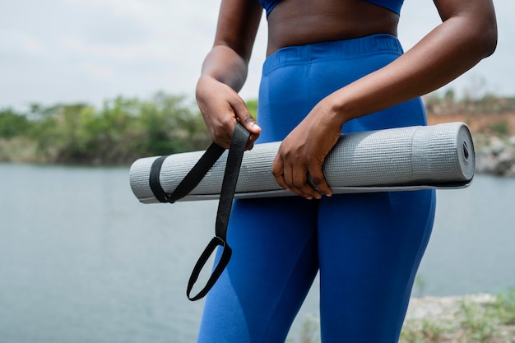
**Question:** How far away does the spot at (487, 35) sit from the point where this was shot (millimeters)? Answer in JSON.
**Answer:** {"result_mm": 1515}

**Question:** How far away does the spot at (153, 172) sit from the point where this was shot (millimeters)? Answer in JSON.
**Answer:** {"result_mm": 1811}

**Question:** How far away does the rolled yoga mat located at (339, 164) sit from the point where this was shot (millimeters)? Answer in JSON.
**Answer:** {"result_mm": 1540}

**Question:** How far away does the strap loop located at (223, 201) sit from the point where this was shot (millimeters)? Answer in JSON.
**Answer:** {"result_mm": 1611}

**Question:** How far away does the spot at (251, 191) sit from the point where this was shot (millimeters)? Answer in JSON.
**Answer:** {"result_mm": 1668}

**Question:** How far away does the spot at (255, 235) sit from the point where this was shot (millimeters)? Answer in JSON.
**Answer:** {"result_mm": 1667}

